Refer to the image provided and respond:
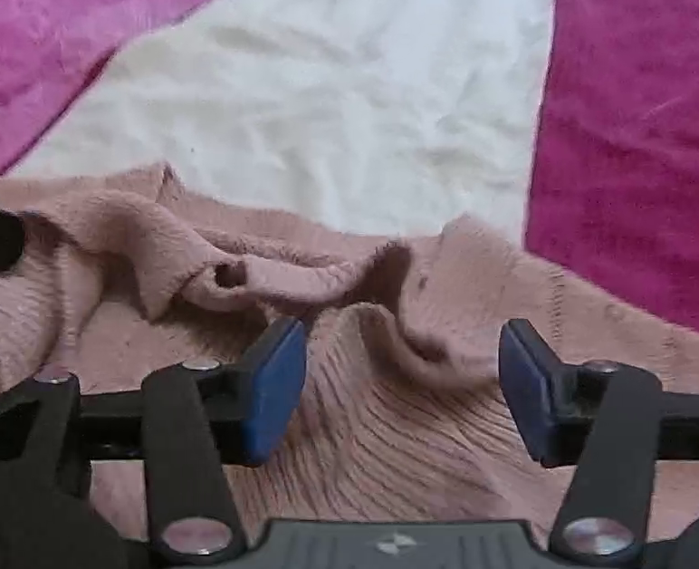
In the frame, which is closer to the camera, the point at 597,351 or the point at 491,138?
the point at 597,351

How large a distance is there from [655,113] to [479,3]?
0.212 metres

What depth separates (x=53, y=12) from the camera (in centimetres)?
52.4

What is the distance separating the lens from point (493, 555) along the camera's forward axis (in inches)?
2.26

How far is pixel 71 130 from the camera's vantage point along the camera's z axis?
1.244ft

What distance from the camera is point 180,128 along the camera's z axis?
1.223ft

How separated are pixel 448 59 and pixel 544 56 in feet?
0.227

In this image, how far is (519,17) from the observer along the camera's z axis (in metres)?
0.494

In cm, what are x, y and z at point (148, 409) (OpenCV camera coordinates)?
(-2.7, 1.7, 8.7)

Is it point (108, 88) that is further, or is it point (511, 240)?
point (108, 88)

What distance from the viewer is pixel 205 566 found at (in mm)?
59

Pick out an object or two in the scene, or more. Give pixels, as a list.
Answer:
- sweater [366,425]

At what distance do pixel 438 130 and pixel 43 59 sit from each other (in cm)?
30.1

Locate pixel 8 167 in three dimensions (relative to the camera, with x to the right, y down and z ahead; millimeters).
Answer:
(-202, -62, 358)

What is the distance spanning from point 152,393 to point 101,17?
1.628 ft

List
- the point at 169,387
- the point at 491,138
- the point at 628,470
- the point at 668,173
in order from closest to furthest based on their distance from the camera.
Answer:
the point at 628,470, the point at 169,387, the point at 668,173, the point at 491,138

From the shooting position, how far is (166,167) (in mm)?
326

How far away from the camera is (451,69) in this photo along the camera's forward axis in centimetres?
42.7
